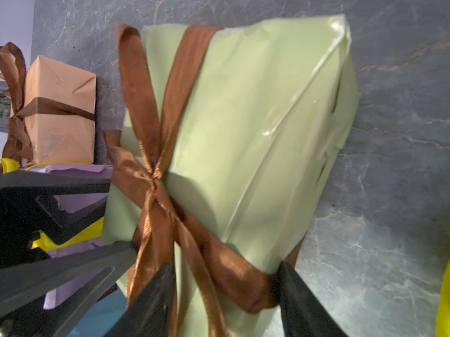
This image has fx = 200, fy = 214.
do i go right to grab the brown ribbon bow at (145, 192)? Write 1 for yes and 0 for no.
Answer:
0
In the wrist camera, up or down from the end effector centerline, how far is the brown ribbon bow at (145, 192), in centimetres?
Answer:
You need 2.4 cm up.
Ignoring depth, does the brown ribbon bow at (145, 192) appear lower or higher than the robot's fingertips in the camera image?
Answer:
In the camera image, the brown ribbon bow at (145, 192) appears higher than the robot's fingertips.
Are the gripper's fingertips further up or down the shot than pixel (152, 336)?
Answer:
In the shot, the gripper's fingertips appear further up.
